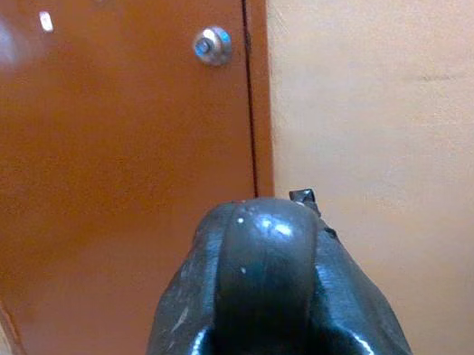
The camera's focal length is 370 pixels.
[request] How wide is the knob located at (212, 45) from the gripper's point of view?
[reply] 6.2 cm.
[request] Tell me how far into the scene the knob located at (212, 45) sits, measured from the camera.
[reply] 59.5 cm.
